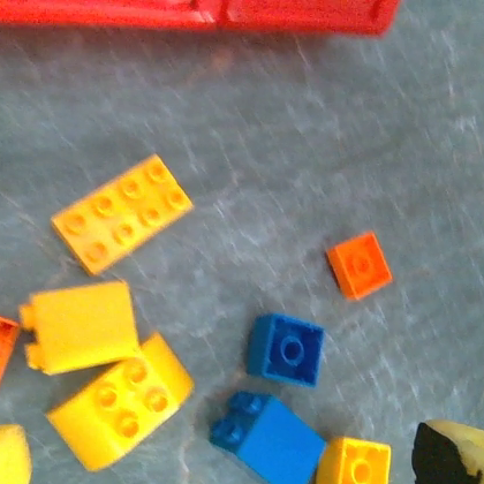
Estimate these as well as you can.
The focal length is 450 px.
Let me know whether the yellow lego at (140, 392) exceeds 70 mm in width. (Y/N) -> N
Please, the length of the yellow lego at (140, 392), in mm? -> about 60 mm
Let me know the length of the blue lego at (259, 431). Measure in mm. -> about 48 mm
